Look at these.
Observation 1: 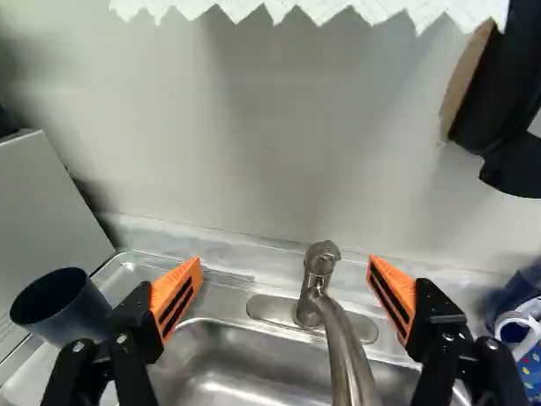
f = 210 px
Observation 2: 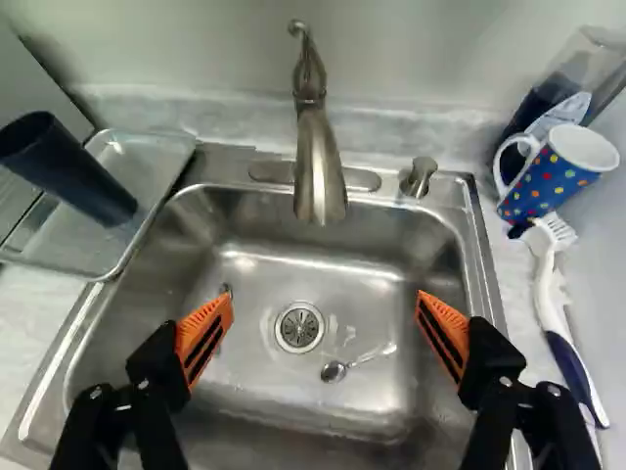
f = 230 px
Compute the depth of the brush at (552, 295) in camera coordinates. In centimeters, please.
32.7 cm

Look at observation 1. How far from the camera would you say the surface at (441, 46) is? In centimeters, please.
23.4 cm

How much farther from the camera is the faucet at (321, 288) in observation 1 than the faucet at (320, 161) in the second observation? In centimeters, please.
11.7 cm

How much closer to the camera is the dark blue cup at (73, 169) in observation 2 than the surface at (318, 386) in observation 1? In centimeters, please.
11.2 cm

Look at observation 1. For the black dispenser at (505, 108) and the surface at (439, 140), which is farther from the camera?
The surface at (439, 140)

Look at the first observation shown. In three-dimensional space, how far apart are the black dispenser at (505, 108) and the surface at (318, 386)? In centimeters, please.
56.4 cm

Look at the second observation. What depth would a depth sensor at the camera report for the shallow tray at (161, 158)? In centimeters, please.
48.7 cm

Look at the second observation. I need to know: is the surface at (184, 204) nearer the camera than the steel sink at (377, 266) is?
Yes

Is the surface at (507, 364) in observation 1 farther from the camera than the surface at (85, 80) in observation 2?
No

